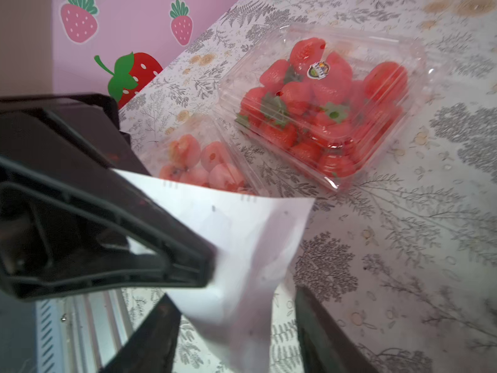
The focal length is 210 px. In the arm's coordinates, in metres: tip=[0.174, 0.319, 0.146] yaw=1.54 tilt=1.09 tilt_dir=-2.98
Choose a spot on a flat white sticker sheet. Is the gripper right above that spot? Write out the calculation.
Flat white sticker sheet: at (248, 232)
Where the gripper would land: (237, 302)
Error right in the picture ≈ 0.019 m
Error up in the picture ≈ 0.013 m
Picture right, in the arm's axes = (cos(yaw), sin(yaw)) = (cos(1.54), sin(1.54)) = (0.031, 1.000)
Picture up, in the arm's axes = (-sin(yaw), cos(yaw)) = (-1.000, 0.031)
Move = error right · picture right + error up · picture up = 0.019 · (0.031, 1.000) + 0.013 · (-1.000, 0.031) = (-0.012, 0.019) m
Target = tip + move = (0.174, 0.319) + (-0.012, 0.019) = (0.162, 0.338) m
Distance to move = √((-0.012)² + 0.019²) = 0.022 m
Lined up (within 0.02 m)? 0.022 ≥ 0.02, so no
